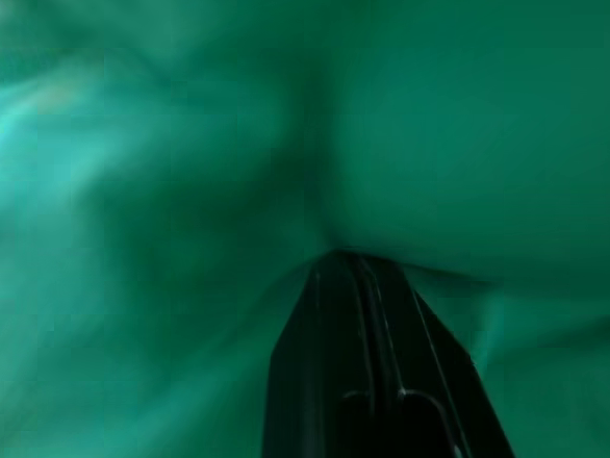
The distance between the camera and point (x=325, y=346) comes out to 6 cm.
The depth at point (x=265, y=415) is 6 cm.
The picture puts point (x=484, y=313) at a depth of 9 cm.
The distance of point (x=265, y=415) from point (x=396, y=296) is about 3 cm.
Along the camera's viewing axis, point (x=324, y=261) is 8 cm out.
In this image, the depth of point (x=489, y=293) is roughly 9 cm.
